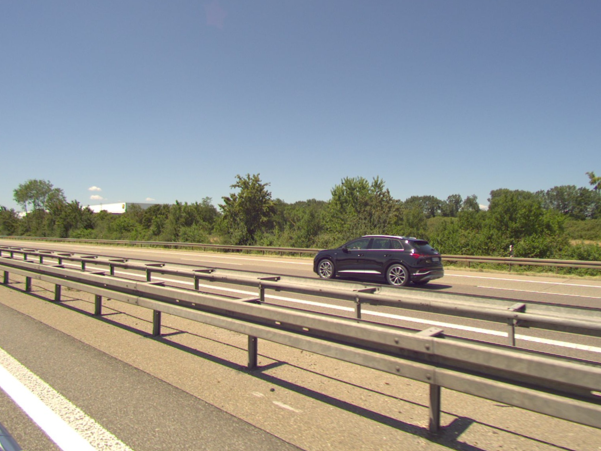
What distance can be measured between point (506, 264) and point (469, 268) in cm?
89

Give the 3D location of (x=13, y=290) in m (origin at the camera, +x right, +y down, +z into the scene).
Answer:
(-7.01, 1.54, 9.64)

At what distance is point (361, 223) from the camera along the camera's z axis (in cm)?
2927

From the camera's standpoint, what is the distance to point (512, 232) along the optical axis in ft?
74.2

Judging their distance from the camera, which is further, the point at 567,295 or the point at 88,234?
the point at 88,234

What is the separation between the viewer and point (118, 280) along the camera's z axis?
12.7 metres

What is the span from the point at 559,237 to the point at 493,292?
14.3m

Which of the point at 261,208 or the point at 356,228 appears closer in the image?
the point at 356,228

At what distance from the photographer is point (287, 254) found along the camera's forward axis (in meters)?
32.9

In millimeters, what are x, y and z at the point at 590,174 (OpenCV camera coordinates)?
(15625, -2645, 21379)

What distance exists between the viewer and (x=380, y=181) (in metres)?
30.9

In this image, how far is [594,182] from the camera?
21247mm

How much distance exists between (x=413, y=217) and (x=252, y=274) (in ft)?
47.4

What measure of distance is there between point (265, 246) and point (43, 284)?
77.4 feet

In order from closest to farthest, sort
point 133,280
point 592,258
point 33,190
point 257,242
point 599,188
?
1. point 133,280
2. point 592,258
3. point 599,188
4. point 257,242
5. point 33,190

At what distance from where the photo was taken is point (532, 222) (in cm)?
2223

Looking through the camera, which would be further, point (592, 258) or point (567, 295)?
point (592, 258)

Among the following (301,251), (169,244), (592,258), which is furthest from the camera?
(169,244)

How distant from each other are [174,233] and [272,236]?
515 inches

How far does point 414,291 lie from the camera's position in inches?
466

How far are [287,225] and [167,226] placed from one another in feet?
69.0

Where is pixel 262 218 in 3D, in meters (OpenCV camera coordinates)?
(-3.43, -0.59, 35.63)

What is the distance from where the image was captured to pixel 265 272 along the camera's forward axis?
57.3 feet
